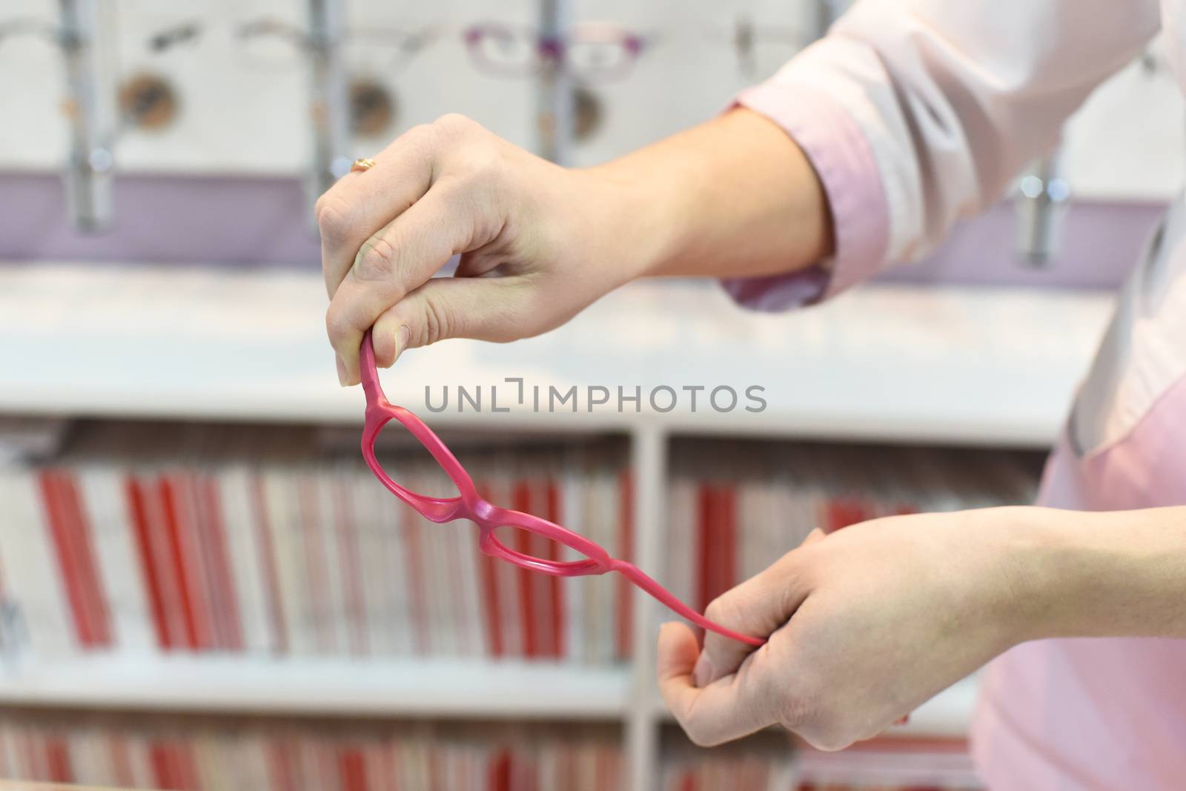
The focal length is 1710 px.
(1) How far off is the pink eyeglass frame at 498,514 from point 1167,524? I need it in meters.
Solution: About 0.285 meters.
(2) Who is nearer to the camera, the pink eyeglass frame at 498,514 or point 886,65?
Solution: The pink eyeglass frame at 498,514.
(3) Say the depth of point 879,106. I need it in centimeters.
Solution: About 92.4 centimeters.
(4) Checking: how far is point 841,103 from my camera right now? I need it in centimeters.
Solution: About 92.0 centimeters.
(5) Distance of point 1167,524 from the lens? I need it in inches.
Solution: About 28.3 inches.
